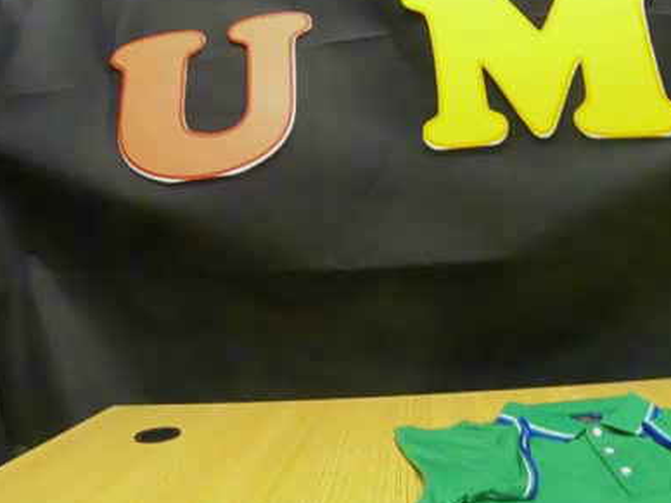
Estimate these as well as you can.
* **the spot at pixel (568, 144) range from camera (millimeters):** 634
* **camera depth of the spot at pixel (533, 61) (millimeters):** 639
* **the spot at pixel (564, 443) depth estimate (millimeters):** 410
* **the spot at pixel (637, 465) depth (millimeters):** 344
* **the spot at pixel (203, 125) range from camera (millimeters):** 723
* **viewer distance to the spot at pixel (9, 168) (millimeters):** 746
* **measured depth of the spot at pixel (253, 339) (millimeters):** 719
